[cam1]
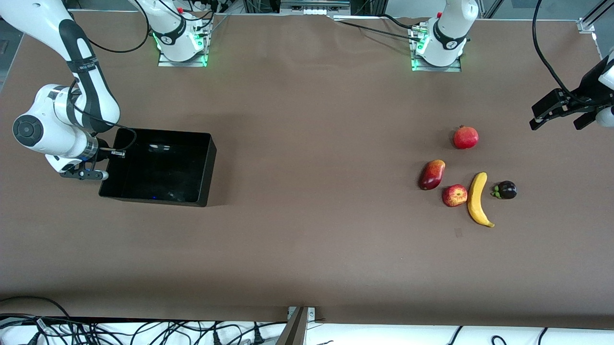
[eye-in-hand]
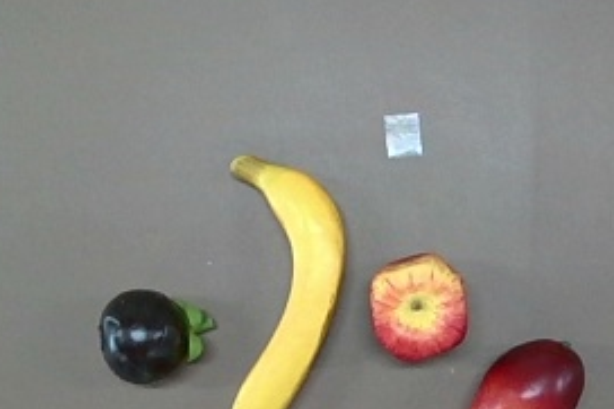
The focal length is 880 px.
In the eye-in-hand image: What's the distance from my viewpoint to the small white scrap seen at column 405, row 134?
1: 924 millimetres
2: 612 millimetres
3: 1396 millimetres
2: 612 millimetres
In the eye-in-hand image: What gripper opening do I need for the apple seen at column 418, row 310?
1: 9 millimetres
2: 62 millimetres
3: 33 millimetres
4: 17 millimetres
2: 62 millimetres
